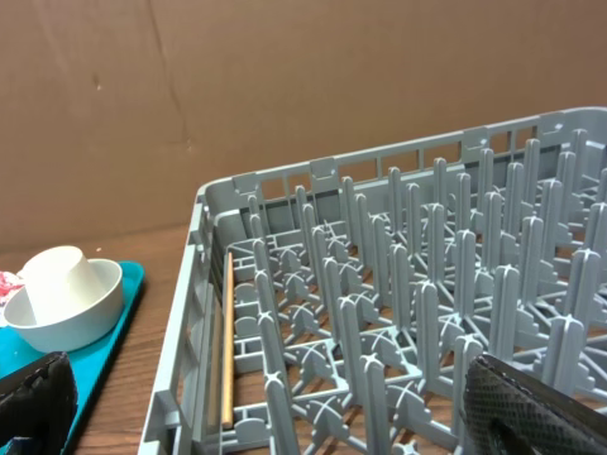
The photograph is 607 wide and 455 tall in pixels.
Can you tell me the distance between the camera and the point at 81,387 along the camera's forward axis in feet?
1.139

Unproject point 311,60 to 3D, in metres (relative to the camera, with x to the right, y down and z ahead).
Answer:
(0.010, -0.222, 0.545)

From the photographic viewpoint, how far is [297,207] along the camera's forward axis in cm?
48.8

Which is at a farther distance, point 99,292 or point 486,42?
point 486,42

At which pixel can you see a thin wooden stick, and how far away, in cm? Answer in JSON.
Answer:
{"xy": [228, 335], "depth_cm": 35.4}

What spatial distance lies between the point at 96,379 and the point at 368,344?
0.235 meters

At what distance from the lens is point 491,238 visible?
0.388m

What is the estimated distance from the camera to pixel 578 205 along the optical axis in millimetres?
462

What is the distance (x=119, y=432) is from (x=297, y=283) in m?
0.207

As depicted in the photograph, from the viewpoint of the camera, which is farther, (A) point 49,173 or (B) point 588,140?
(A) point 49,173

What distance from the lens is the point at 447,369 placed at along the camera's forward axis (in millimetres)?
301

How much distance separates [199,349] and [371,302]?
17.1 centimetres

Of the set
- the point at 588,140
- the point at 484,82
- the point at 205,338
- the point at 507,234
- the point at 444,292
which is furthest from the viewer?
the point at 484,82

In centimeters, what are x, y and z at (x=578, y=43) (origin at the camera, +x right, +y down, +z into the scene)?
(35.4, -23.9, 55.9)

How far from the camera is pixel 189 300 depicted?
271 millimetres

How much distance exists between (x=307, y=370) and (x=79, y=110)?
0.480 m

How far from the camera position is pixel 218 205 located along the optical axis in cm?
49.0

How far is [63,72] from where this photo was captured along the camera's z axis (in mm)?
526
